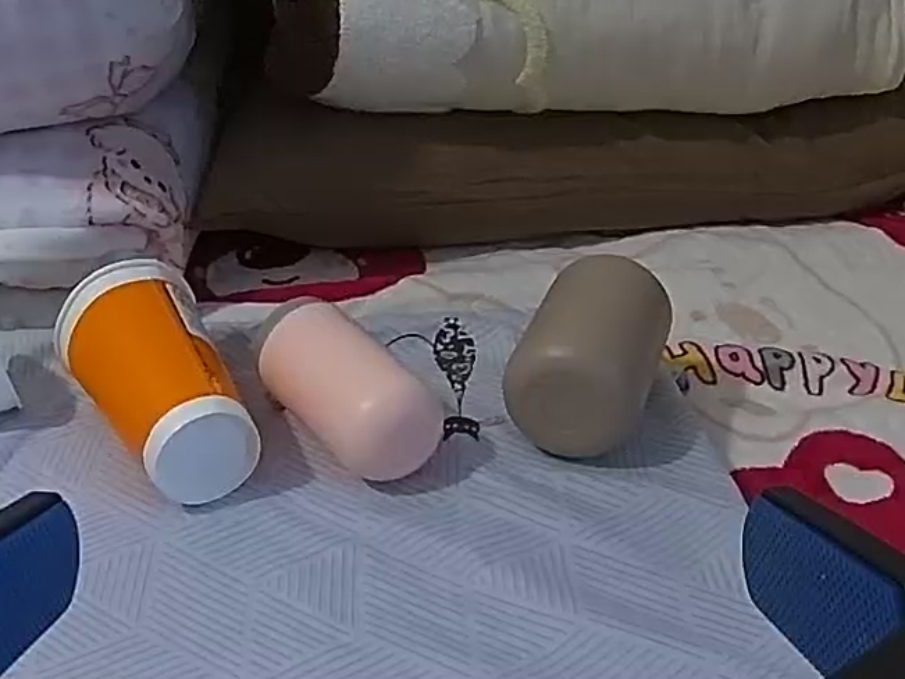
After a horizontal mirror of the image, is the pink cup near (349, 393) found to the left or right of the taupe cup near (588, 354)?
Right
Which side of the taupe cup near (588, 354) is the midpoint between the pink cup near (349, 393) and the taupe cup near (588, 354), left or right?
Left
